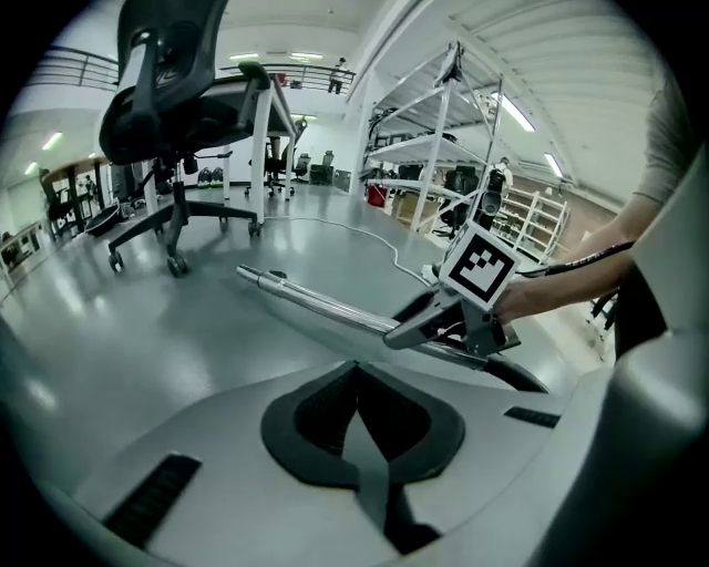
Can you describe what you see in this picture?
A person's hands are working with a handheld gripper and a shiny metal tube in a large workshop-like room with office chairs and shelving.
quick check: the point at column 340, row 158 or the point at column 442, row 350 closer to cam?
point at column 442, row 350
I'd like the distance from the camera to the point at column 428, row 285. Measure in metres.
0.545
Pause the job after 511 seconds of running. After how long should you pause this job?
After 511 seconds.
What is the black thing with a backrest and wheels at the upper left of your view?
An office chair.
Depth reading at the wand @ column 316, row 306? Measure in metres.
0.285
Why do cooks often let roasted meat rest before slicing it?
Resting helps the meat hold on to its juices when it is cut.
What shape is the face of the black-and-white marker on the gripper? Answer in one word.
Square
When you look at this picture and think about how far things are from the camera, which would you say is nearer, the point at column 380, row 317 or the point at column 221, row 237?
point at column 380, row 317
